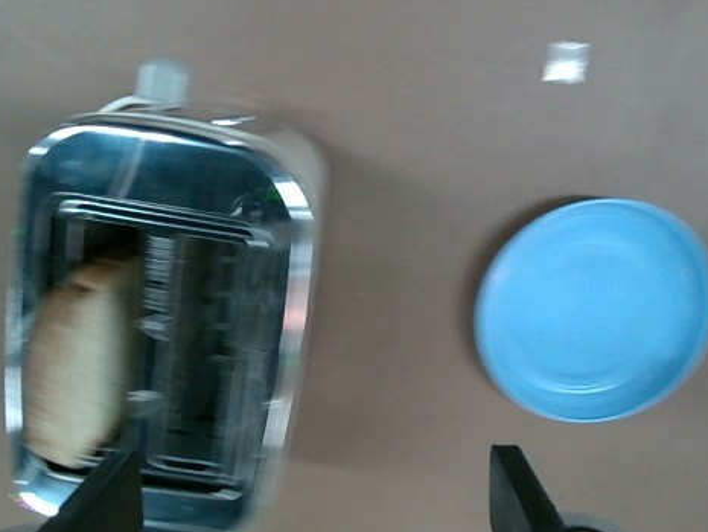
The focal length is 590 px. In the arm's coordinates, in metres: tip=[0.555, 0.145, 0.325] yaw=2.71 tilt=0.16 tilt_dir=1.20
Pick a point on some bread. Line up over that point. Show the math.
Bread: at (79, 349)
Going straight down, the gripper lands at: (340, 213)
Offset right in the image ≈ -0.126 m
Offset up in the image ≈ -0.023 m
Image right, in the arm's axes = (cos(yaw), sin(yaw)) = (cos(2.71), sin(2.71)) = (-0.908, 0.418)
Image up, in the arm's axes = (-sin(yaw), cos(yaw)) = (-0.418, -0.908)
Move = offset right · image right + offset up · image up = -0.126 · (-0.908, 0.418) + (-0.023) · (-0.418, -0.908) = (0.124, -0.032) m
Goal = tip + move = (0.555, 0.145) + (0.124, -0.032) = (0.679, 0.113) m
Length of the move = √(0.124² + (-0.032)²) = 0.128 m
Lined up to begin with (within 0.02 m)? 0.128 ≥ 0.02, so no
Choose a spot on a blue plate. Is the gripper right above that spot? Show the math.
Blue plate: at (597, 314)
Going straight down, the gripper lands at: (340, 213)
Offset right in the image ≈ 0.219 m
Offset up in the image ≈ -0.092 m
Image right, in the arm's axes = (cos(yaw), sin(yaw)) = (cos(2.71), sin(2.71)) = (-0.908, 0.418)
Image up, in the arm's axes = (-sin(yaw), cos(yaw)) = (-0.418, -0.908)
Move = offset right · image right + offset up · image up = 0.219 · (-0.908, 0.418) + (-0.092) · (-0.418, -0.908) = (-0.160, 0.175) m
Goal = tip + move = (0.555, 0.145) + (-0.160, 0.175) = (0.395, 0.320) m
Length of the move = √((-0.160)² + 0.175²) = 0.237 m
Lined up (within 0.02 m)? 0.237 ≥ 0.02, so no
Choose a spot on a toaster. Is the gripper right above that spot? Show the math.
Toaster: at (166, 235)
Going straight down, the gripper lands at: (340, 213)
Offset right in the image ≈ -0.087 m
Offset up in the image ≈ 0.028 m, after correcting for the viewing angle (in raw pixels, the point is below the landing spot)
Image right, in the arm's axes = (cos(yaw), sin(yaw)) = (cos(2.71), sin(2.71)) = (-0.908, 0.418)
Image up, in the arm's axes = (-sin(yaw), cos(yaw)) = (-0.418, -0.908)
Move = offset right · image right + offset up · image up = -0.087 · (-0.908, 0.418) + 0.028 · (-0.418, -0.908) = (0.067, -0.062) m
Goal = tip + move = (0.555, 0.145) + (0.067, -0.062) = (0.622, 0.083) m
Length of the move = √(0.067² + (-0.062)²) = 0.091 m
Lined up (within 0.02 m)? 0.091 ≥ 0.02, so no
